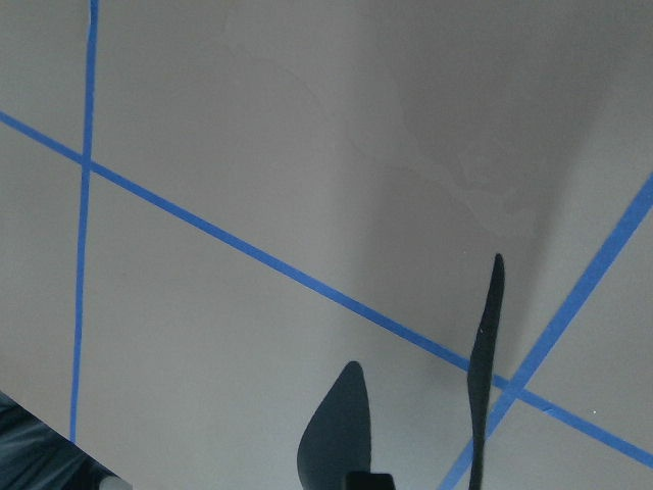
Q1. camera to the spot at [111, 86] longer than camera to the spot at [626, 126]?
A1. yes

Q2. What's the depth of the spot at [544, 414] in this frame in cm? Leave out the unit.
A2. 33.7

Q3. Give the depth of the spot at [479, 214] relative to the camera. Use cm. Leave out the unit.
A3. 30.5

